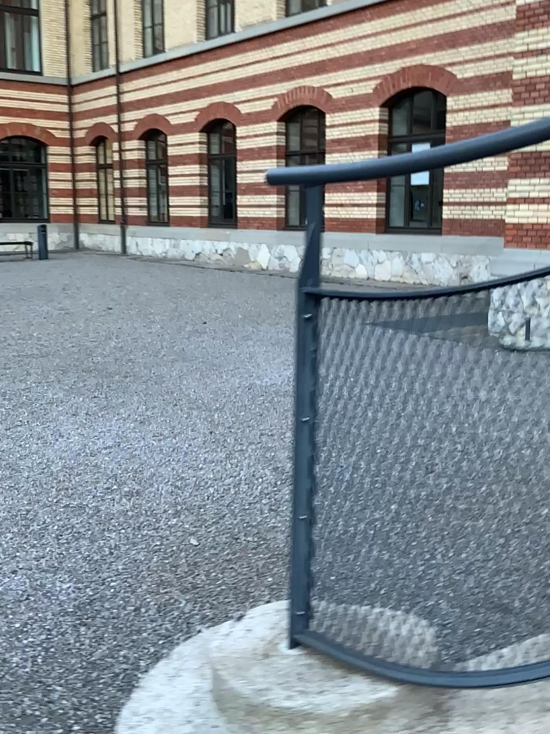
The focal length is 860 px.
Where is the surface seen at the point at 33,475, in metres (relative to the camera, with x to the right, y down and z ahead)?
(-1.35, 0.61, 4.82)

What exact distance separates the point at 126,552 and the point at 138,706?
226 cm

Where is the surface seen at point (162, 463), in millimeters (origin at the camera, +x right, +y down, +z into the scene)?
(-640, 551, 4924)

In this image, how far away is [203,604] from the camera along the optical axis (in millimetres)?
3387

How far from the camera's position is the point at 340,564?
1.56m

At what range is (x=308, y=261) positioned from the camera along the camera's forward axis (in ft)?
4.79

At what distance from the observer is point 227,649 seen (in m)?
1.63

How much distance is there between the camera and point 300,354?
1479mm

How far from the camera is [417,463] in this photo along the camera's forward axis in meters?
1.45

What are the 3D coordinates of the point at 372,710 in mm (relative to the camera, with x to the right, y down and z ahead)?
(170, 595, 1500)

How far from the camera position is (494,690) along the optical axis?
4.97 feet

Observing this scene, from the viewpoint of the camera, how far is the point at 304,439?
5.09 feet

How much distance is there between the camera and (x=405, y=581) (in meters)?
1.50
